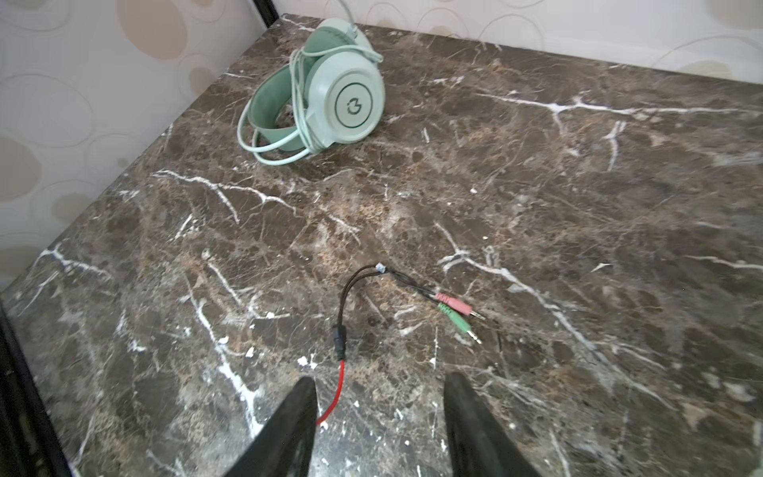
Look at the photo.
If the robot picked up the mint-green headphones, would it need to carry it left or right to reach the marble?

Right.

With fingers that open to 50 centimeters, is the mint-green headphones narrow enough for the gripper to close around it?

Yep.

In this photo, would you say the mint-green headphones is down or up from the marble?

Up.

